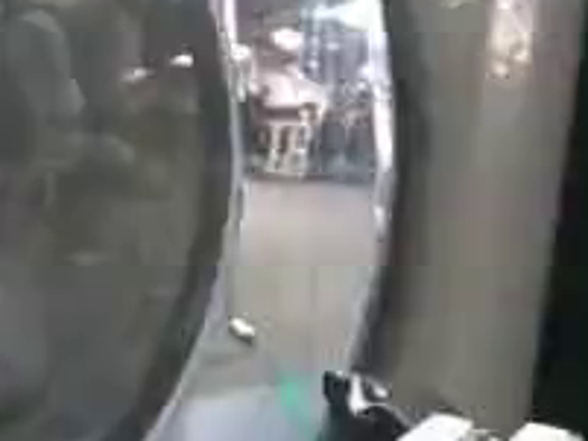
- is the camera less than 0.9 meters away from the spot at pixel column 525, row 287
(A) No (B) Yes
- B
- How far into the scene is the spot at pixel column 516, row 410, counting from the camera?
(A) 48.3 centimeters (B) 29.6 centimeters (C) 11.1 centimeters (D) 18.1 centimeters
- A
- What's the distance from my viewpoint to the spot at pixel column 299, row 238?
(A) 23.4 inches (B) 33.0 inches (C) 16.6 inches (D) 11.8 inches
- C
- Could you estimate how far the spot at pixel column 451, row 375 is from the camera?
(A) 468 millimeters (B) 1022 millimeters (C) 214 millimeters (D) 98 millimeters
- A
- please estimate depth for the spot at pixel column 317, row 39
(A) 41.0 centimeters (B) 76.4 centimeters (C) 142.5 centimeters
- A
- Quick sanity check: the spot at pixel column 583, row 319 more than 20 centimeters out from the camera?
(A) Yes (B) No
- A
